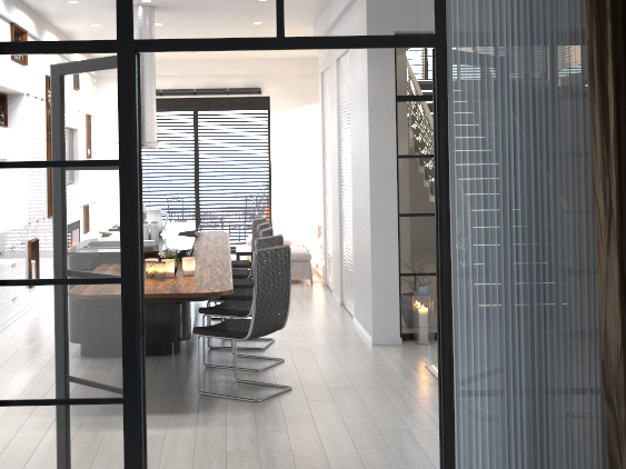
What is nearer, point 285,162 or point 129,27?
point 129,27

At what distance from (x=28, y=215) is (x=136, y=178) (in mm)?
498

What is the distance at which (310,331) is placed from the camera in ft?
30.6

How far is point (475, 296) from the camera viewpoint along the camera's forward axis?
4.15 meters

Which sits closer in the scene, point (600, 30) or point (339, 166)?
point (600, 30)

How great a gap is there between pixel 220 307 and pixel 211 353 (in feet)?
1.96

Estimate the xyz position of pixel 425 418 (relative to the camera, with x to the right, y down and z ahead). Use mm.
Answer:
(684, 1127, 6269)

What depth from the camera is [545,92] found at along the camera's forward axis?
13.6ft

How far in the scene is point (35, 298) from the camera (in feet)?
14.0

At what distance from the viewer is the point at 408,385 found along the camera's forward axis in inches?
282

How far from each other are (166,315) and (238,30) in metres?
4.21

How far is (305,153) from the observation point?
16849mm

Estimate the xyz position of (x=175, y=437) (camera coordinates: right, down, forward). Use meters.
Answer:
(-0.81, 1.18, 5.84)

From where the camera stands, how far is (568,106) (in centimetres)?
412

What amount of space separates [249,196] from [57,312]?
42.0 ft

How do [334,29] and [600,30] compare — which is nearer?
[600,30]

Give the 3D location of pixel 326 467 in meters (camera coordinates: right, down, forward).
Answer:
(0.06, 1.21, 5.29)

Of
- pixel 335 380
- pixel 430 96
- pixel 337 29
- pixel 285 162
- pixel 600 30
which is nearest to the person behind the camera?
pixel 600 30

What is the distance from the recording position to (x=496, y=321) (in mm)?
4157

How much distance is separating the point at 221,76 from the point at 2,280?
12.7 meters

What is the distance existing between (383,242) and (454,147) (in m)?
4.53

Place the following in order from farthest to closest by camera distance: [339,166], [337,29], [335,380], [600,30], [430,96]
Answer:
[339,166] → [430,96] → [335,380] → [337,29] → [600,30]

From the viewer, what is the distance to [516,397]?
419 cm
